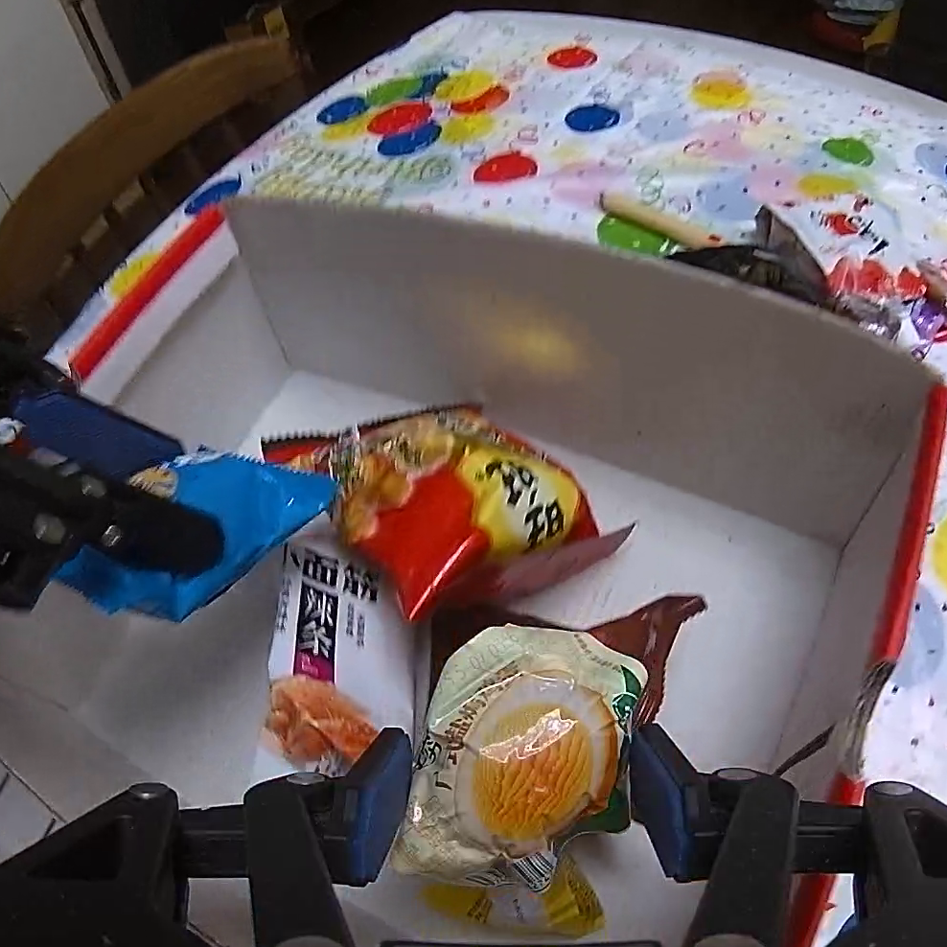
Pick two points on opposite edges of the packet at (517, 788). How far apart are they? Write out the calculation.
Physical size ≈ 5.3 cm
Edges: (503, 883), (541, 629)
Size in the image = √((541 − 503)² + (883 − 629)²) = 257 px
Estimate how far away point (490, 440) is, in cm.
23.6
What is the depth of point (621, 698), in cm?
14.3
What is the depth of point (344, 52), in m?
1.957
